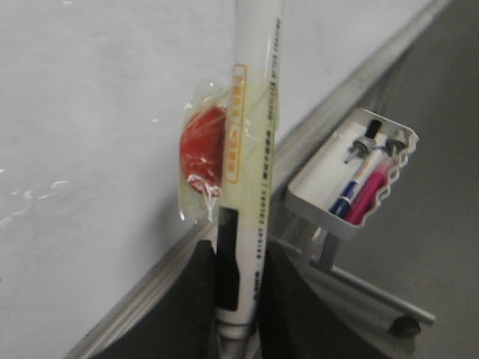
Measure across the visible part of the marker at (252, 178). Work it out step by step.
Real span ≈ 1.3 cm
Opposite edges: (222, 176), (270, 180)
Span in the image = √((270 - 222)² + (180 - 176)²) = 48 px
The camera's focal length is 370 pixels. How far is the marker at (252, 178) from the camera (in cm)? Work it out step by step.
Depth = focal length × real span / span in the image = 370 × 1.3 / 48 = 10.0 cm
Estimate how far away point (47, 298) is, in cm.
12.8
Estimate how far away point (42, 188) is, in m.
0.132
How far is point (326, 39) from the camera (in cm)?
27.2
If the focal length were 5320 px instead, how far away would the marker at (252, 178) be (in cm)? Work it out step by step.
Depth = focal length × real span / span in the image = 5320 × 1.3 / 48 = 144.1 cm
